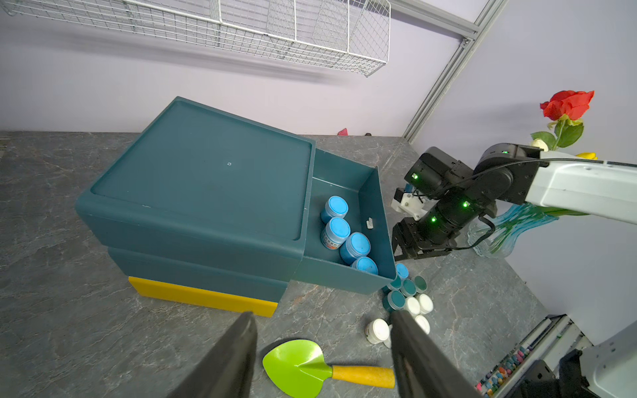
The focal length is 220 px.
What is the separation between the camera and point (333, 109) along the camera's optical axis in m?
0.745

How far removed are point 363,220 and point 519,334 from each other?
18.33 inches

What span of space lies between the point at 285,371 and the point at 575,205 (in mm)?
429

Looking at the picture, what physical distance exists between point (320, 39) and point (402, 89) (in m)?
0.380

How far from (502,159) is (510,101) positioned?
0.563 meters

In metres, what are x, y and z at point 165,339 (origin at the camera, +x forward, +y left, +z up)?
(0.323, 0.225, -0.195)

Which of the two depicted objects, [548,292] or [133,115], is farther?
[548,292]

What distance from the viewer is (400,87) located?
2.600 feet

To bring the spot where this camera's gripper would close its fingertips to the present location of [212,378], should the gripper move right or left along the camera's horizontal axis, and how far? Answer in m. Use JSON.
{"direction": "left", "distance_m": 0.031}

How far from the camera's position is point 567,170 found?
247 millimetres

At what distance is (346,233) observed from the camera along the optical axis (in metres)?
0.430

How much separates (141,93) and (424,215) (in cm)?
64.9

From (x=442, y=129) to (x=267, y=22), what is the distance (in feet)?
2.263

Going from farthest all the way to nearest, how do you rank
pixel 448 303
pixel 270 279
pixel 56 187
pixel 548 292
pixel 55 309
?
pixel 548 292
pixel 448 303
pixel 56 187
pixel 55 309
pixel 270 279

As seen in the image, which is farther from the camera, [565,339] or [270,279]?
[565,339]

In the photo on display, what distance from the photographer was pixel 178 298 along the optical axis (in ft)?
1.119

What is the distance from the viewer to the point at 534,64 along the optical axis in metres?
0.615

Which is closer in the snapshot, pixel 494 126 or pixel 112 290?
pixel 112 290

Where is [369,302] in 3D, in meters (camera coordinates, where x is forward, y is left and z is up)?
(0.458, -0.099, -0.204)

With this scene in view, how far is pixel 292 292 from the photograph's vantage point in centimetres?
42.0

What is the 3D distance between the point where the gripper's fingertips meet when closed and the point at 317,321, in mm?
348

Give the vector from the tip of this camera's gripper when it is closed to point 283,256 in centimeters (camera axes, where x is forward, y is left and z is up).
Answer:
(13.5, 3.9, -0.7)

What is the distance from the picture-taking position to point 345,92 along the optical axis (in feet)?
2.352

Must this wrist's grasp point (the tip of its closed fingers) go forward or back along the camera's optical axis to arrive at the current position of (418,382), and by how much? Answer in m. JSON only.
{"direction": "back", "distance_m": 0.025}

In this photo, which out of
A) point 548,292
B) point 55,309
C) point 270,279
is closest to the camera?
point 270,279

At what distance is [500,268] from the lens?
649 mm

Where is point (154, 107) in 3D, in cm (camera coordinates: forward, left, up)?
(52.9, 39.5, 19.8)
